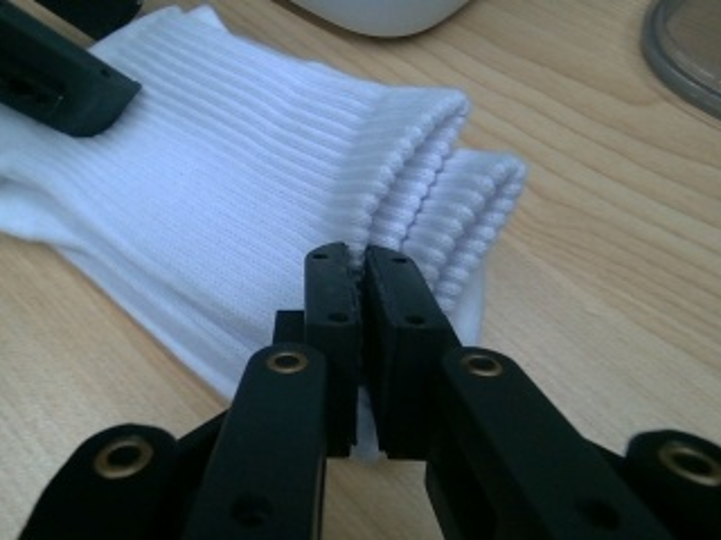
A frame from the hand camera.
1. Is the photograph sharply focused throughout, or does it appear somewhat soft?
It appears somewhat soft.
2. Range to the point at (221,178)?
about 121 mm
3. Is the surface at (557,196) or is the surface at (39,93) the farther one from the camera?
the surface at (557,196)
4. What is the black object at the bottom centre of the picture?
A robotic gripper.
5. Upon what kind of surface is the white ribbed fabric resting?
The white ribbed fabric is resting on a light surface with a wood-grain pattern.
